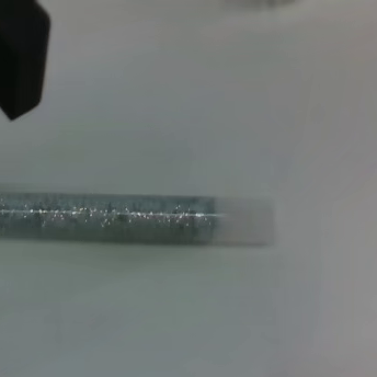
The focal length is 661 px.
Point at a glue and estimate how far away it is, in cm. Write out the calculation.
Position in the image: (73, 216)
Endpoints: (73, 239), (75, 194)
Apparent span = √((75 − 73)² + (239 − 194)²) = 45 px
Real span ≈ 1.6 cm
Distance = focal length × real span ÷ apparent span = 661 × 1.6 ÷ 45 = 23.5 cm
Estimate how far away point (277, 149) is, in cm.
23.0
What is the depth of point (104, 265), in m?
0.224
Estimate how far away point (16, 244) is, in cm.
22.9
